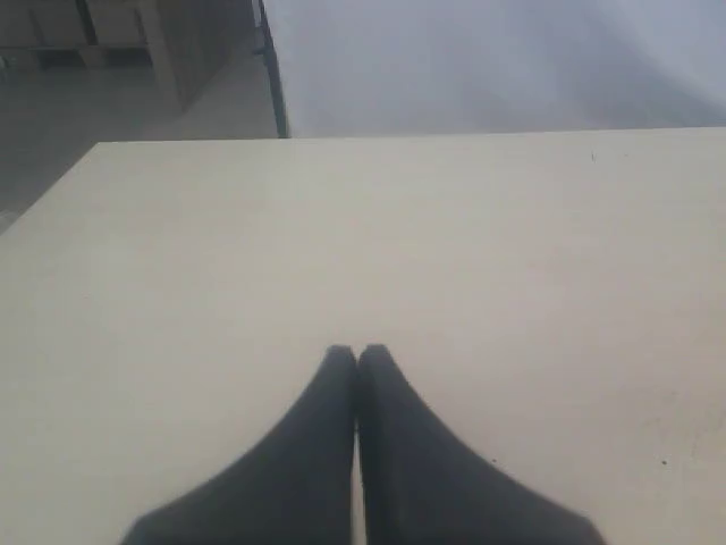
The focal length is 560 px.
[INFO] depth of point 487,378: 14 inches.
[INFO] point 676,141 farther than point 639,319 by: 9 inches.
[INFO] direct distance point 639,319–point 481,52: 20 inches.
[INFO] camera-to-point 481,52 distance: 31 inches.
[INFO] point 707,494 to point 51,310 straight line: 17 inches.
